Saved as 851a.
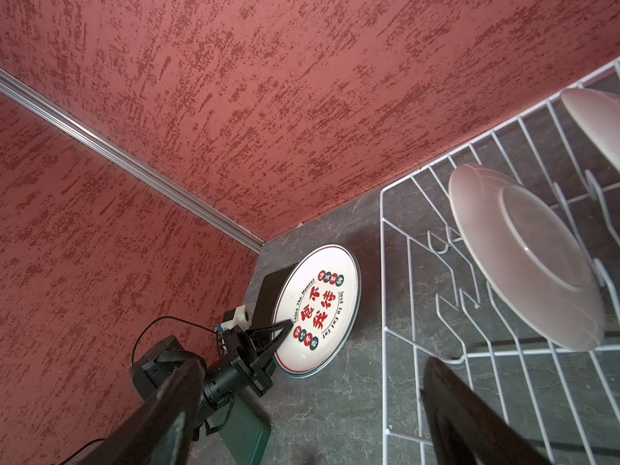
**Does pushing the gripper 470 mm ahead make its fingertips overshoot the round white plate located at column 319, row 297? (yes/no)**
yes

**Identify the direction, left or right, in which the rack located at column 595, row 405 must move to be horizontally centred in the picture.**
left

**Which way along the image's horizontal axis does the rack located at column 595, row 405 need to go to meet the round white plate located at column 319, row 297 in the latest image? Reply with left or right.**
left

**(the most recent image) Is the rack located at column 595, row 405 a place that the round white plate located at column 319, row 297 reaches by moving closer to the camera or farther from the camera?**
closer

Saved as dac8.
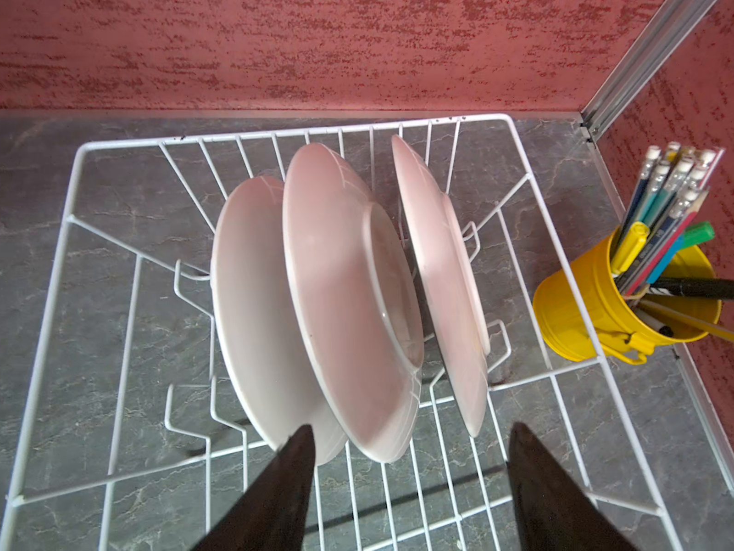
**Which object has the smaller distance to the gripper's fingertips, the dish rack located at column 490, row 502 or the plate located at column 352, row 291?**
plate

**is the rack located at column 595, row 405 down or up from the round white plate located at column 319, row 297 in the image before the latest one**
down

